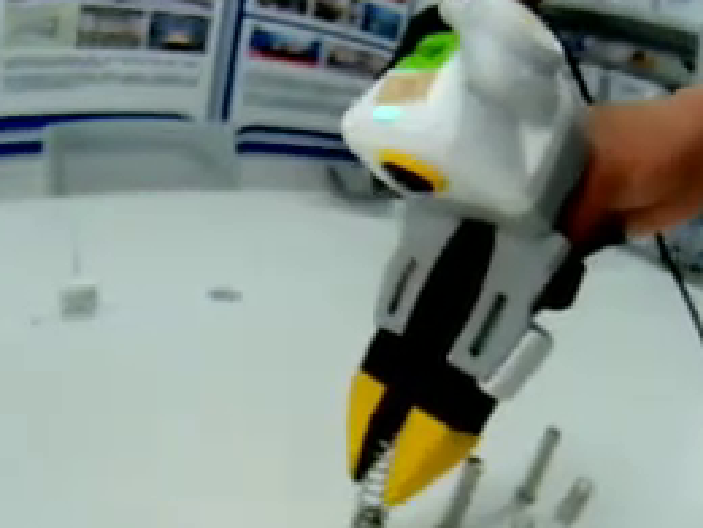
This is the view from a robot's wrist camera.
Query: which one closer to camera, point x=139, y=502 or point x=615, y=79?
Result: point x=139, y=502
Query: Give me the range from the camera to point x=128, y=199. Give it in mm. Just the number.
Result: 1067
Query: Give an estimate of the distance between point x=152, y=523 and point x=128, y=199. Give it in mm. Just the number.
Result: 895
Query: Estimate the camera's range to point x=152, y=523. Give it in mm. Just the number.
Result: 279
Query: how far away is point x=47, y=315 from the camera in this shot
Give it in mm. Just the number.
Result: 505
Query: is the camera less than 400 millimetres away from point x=323, y=504
(yes/no)
Result: yes
Query: For this image, determine the depth of point x=542, y=136. Give it in mm. Just the number.
Result: 186
